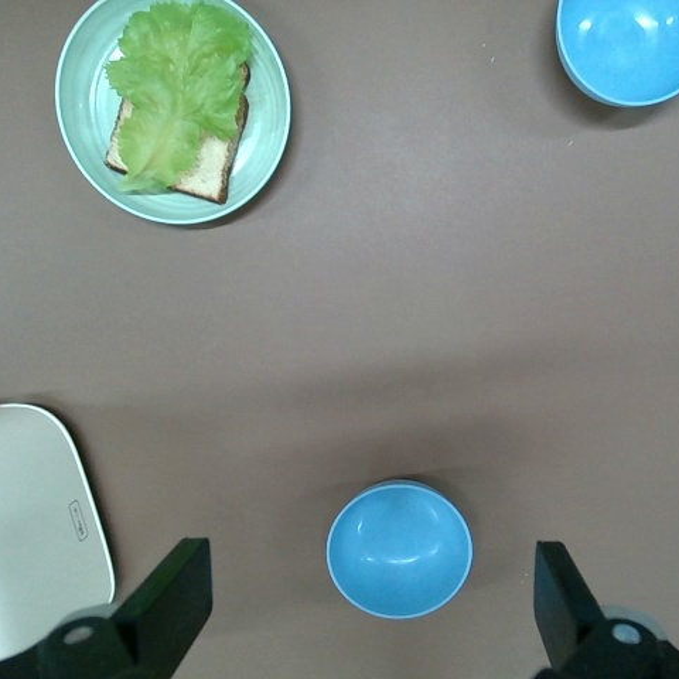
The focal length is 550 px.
In the gripper's forward direction, the gap from the tips to the blue bowl at column 398, row 543 measures 36.6 centimeters.
